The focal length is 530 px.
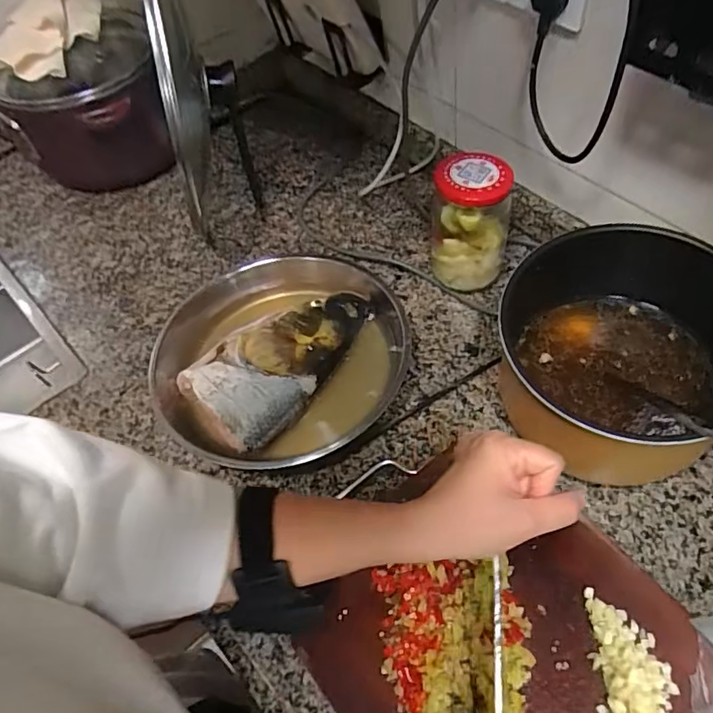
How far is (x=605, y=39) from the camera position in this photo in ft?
1.595

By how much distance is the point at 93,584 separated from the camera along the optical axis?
0.952 ft

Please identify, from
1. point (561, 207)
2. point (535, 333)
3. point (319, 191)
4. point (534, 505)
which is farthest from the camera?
point (319, 191)

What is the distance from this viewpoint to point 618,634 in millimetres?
383

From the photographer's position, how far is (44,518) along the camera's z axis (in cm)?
29.1

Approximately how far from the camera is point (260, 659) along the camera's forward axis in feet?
1.502

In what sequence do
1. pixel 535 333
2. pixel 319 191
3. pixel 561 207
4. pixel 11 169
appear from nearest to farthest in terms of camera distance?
pixel 535 333, pixel 561 207, pixel 319 191, pixel 11 169

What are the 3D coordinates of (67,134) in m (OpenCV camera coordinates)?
(-0.374, -0.285, 0.802)

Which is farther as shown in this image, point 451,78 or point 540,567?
point 451,78

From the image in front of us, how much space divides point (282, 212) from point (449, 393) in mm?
390

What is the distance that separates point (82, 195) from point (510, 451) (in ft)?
2.677

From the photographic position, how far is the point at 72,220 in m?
0.876

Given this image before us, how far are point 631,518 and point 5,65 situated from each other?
94.8 centimetres

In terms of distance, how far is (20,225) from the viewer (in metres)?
0.881

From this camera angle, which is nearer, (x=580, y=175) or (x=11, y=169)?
(x=580, y=175)

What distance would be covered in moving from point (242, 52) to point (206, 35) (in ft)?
0.198

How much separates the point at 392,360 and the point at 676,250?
313 mm

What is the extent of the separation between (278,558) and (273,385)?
0.274 meters

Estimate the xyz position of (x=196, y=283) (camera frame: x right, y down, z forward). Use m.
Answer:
(-0.204, -0.090, 0.753)

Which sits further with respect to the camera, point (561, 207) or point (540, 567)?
point (561, 207)

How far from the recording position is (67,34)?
0.793 metres

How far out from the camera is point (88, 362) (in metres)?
0.707

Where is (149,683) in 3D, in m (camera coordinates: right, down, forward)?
(-0.120, 0.194, 0.312)
